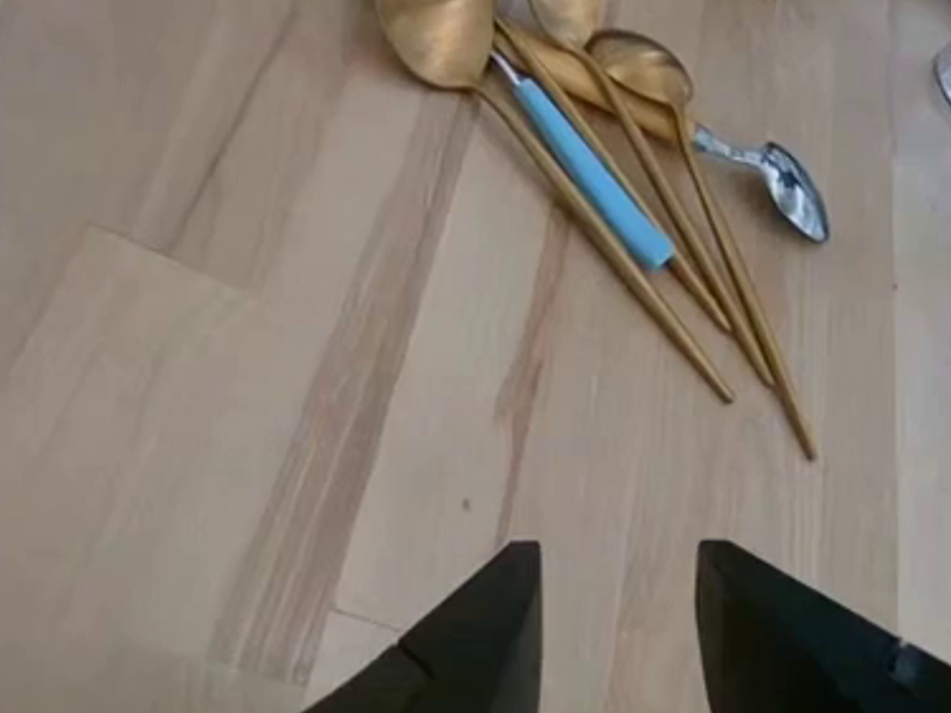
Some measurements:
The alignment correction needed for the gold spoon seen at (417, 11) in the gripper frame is 5.4cm left and 9.2cm up.
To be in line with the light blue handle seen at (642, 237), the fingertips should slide 2.7cm right.
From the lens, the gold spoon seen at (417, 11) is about 27.8cm away.
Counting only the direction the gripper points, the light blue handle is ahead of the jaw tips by 22.5cm.
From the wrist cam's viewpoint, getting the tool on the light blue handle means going up.
